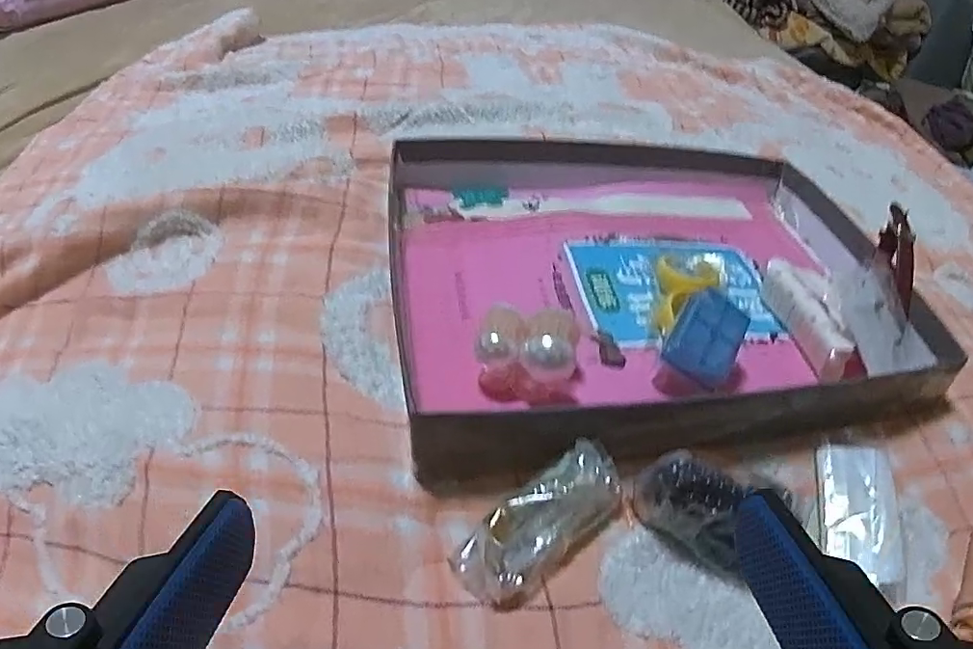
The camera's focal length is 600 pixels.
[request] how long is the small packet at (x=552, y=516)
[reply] 7.0cm
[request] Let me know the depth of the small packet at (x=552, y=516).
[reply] 19.8cm
